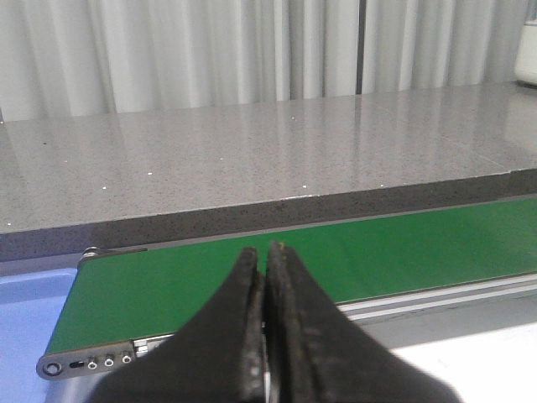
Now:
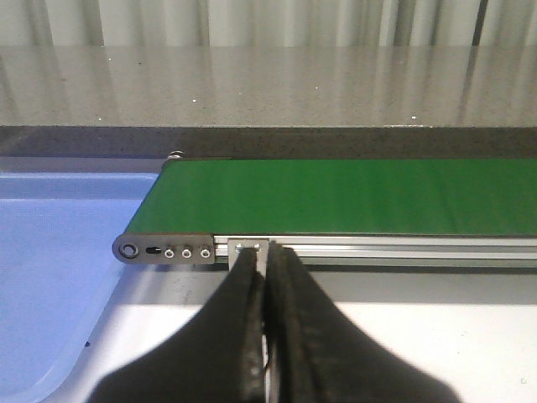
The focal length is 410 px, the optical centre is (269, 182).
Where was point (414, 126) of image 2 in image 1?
[304, 196]
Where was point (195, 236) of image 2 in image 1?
[116, 345]
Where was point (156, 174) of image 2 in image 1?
[73, 271]
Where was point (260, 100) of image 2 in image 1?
[169, 180]
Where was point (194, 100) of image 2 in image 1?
[104, 187]
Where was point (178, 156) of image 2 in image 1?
[92, 253]
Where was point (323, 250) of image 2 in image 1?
hidden
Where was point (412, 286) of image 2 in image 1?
hidden
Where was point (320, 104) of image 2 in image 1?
[225, 179]
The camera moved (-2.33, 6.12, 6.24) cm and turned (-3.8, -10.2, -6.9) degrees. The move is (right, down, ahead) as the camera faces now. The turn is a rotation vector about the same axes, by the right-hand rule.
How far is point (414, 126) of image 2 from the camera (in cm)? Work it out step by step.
Match in image 1: (304, 196)
Lens distortion: small
With the camera's turn undone = (304, 196) rotated by (3.8, 10.2, 6.9) degrees = (379, 178)
Parallax in y = 178 - 126 = 52 px
Pixels from centre = 178 - 182 = -4 px
Depth = (focal length * move down - pixels from centre * move ahead) / parallax = (410 * 6.12 - (-4) * 6.24) / 52 = (2509.2 - (-24.96)) / 52 = 2534.16 / 52 = 48.7 cm
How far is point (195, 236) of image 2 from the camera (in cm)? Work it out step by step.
Match in image 1: (116, 345)
Lens distortion: small
With the camera's turn undone = (116, 345) rotated by (3.8, 10.2, 6.9) degrees = (182, 293)
Parallax in y = 293 - 236 = 57 px
Pixels from centre = 293 - 182 = 111 px
Depth = (focal length * move down - pixels from centre * move ahead) / parallax = (410 * 6.12 - 111 * 6.24) / 57 = (2509.2 - 692.64) / 57 = 1816.56 / 57 = 31.9 cm
